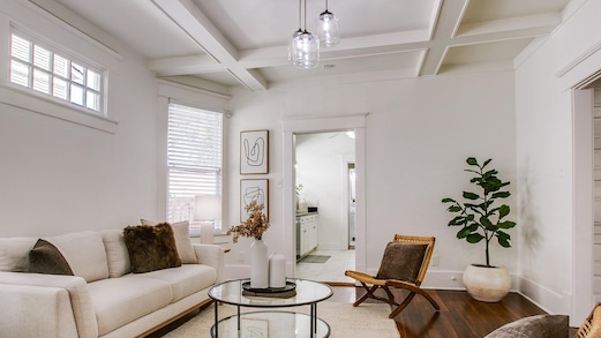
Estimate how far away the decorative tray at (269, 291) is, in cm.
258.6
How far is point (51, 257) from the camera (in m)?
2.278
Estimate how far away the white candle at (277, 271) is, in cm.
268.2
